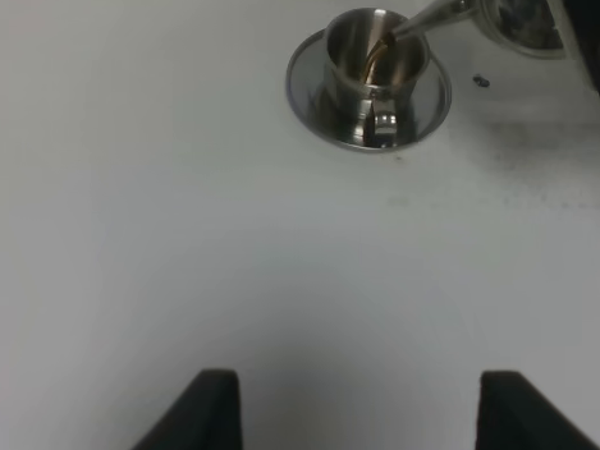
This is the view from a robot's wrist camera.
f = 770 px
The camera sees the spot at (321, 348) at a depth of 14.4 in.
Between the spot at (257, 279) and the spot at (211, 56), the one that comes first in depth is the spot at (257, 279).
The spot at (189, 297) is at a depth of 14.8 in.
Comparing the spot at (497, 436) with the spot at (300, 235), the object at greater depth is the spot at (300, 235).
The estimated depth of the spot at (343, 74) from the camera is 15.7 in.
The distance of the spot at (343, 74) from the spot at (321, 348) is about 5.5 in.
